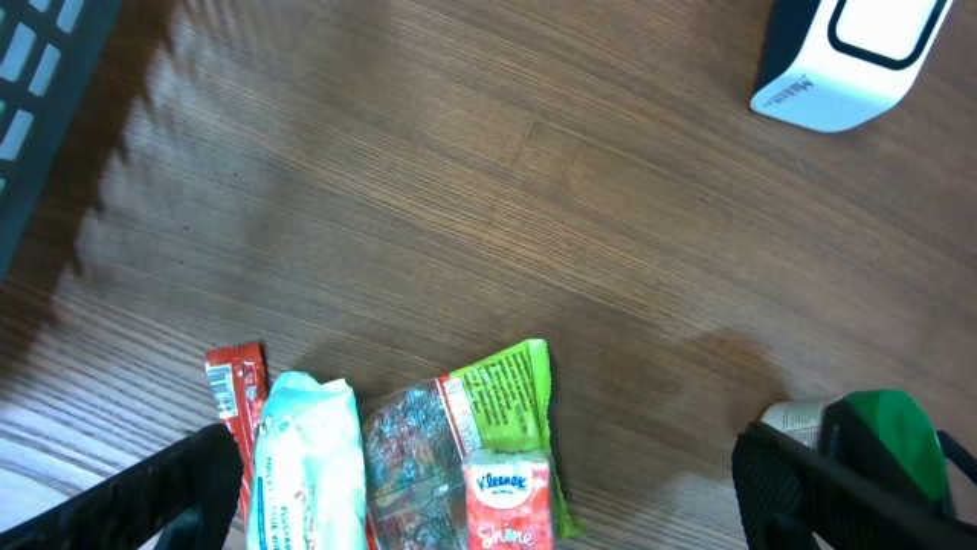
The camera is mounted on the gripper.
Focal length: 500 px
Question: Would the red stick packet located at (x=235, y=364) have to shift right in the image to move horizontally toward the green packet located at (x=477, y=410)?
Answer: Yes

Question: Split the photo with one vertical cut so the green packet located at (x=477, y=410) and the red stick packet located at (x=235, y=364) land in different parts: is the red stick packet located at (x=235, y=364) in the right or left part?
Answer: Left

